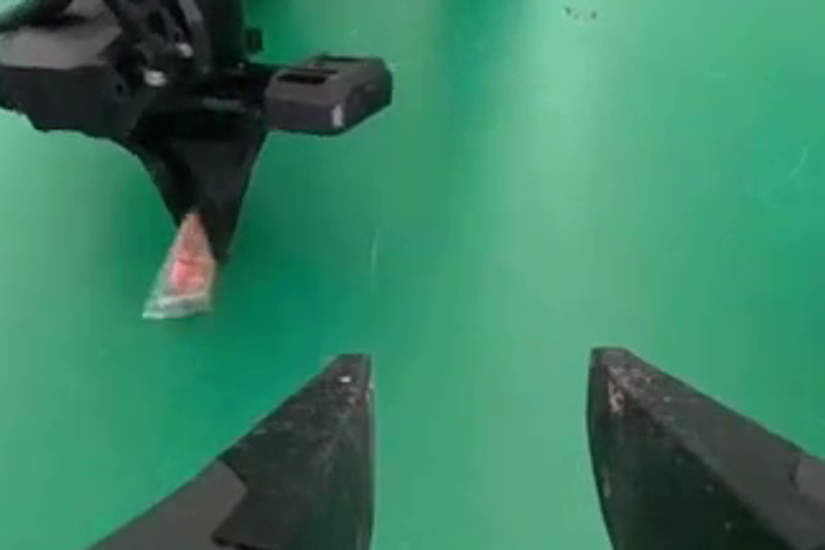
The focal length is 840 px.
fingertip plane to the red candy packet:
264mm
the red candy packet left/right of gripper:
left
